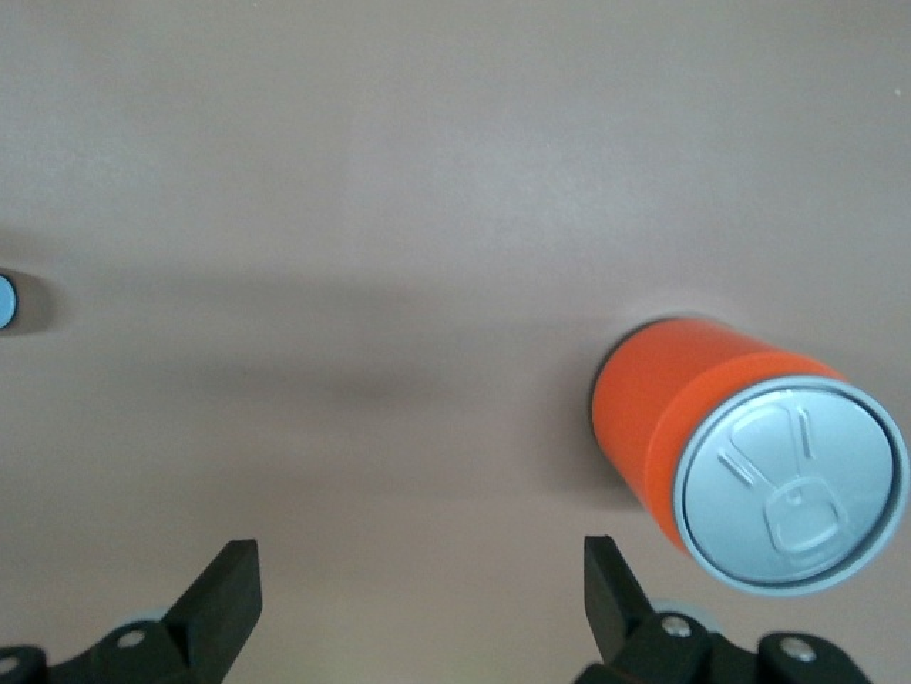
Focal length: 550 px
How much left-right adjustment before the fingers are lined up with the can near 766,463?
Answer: Right 226 millimeters.
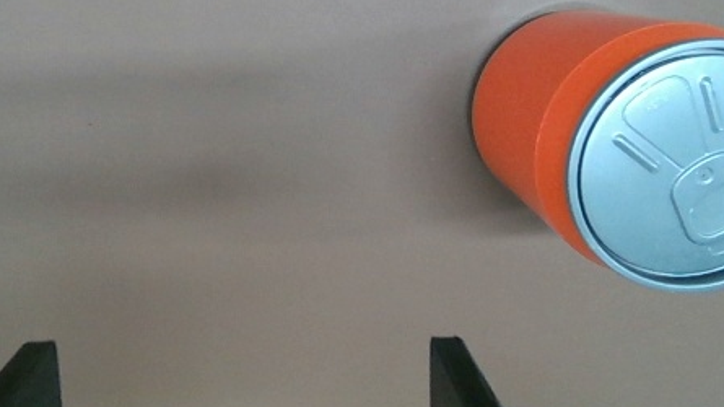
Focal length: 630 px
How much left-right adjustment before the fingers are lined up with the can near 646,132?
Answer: Right 237 millimeters.
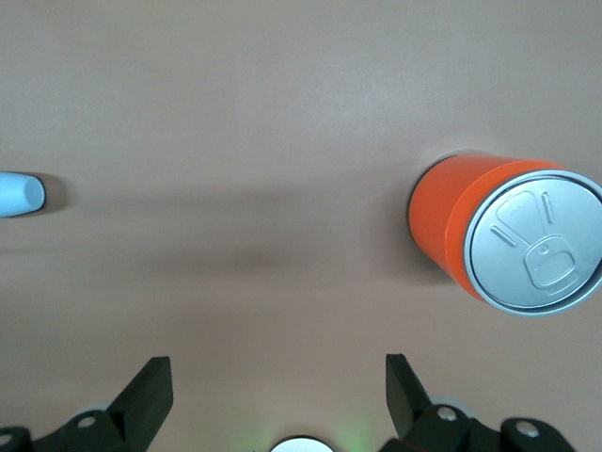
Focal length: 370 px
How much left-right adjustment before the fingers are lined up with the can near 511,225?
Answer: Right 235 millimeters.
